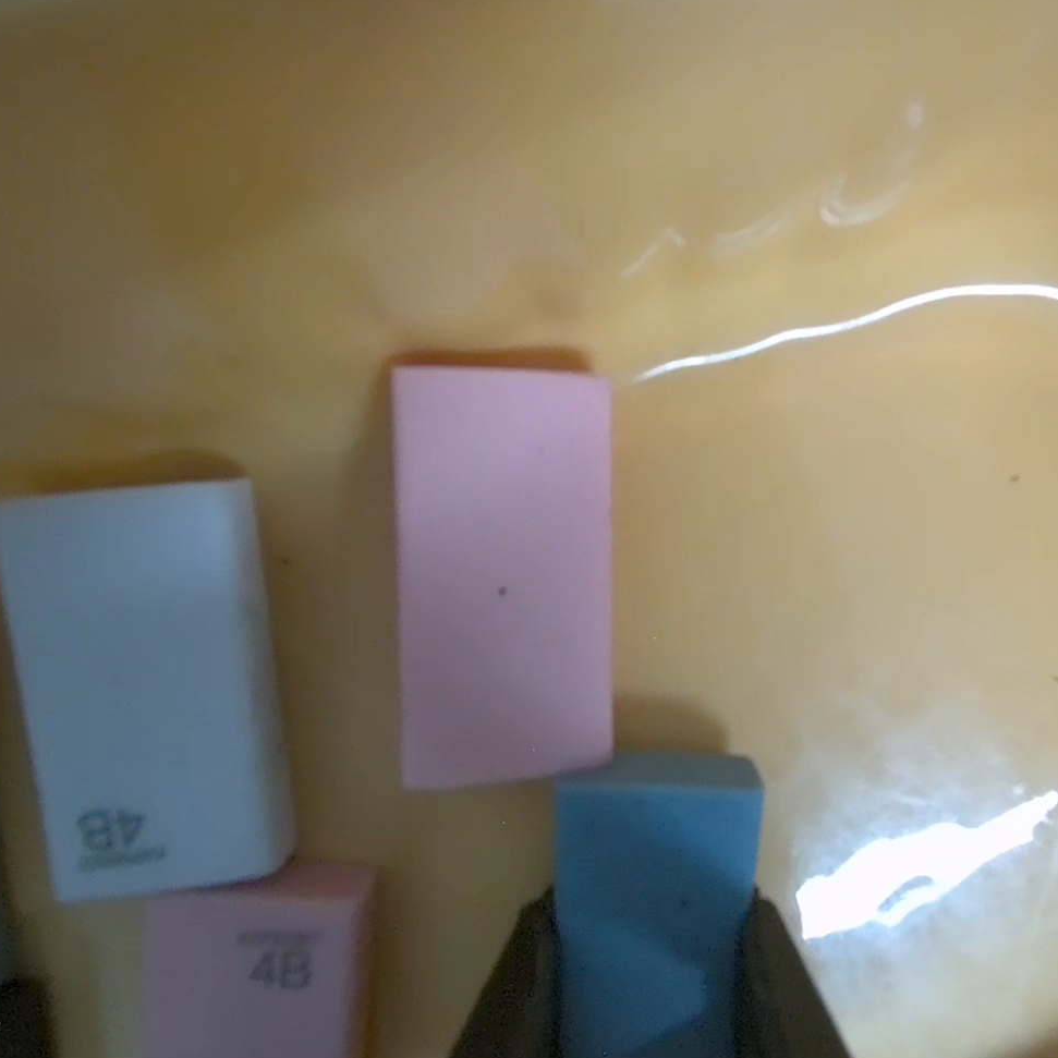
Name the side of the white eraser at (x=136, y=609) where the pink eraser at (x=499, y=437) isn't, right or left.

Left

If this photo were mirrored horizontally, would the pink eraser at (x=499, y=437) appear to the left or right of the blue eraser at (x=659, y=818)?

Right

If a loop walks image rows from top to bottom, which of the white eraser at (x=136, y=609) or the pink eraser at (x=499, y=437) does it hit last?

The white eraser

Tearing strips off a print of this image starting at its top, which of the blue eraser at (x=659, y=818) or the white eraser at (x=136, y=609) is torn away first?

The white eraser

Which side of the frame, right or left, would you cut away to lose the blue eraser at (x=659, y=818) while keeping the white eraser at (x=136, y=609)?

Right

